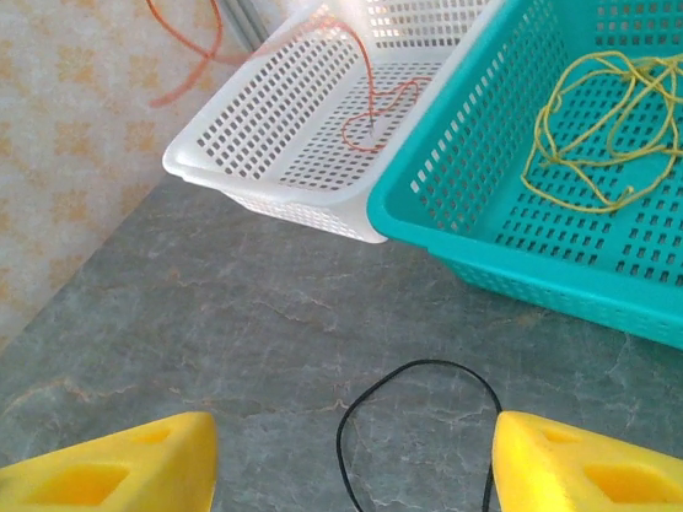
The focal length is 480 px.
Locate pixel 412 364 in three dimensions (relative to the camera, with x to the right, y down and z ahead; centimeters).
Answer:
(5.2, 7.9, 35.1)

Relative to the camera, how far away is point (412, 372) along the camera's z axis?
1.148 ft

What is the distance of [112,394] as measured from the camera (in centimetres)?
46.3

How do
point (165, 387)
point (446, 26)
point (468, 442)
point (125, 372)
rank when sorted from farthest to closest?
point (446, 26) > point (125, 372) > point (165, 387) > point (468, 442)

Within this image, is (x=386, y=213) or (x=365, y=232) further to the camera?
(x=365, y=232)

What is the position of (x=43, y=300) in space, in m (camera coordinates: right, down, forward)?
(-0.416, 0.062, 0.677)

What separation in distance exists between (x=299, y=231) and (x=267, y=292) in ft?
0.245

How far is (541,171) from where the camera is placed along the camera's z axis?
1.332 ft

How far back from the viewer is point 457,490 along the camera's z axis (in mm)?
290

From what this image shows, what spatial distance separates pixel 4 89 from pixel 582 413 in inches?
27.47

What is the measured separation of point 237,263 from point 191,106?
1.270ft

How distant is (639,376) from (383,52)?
1.602 feet

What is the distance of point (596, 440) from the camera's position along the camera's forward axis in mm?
75

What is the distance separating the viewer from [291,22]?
56.0cm

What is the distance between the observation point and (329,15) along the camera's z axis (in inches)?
23.19

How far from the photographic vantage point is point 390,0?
0.571 metres

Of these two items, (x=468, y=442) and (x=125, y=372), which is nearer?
(x=468, y=442)
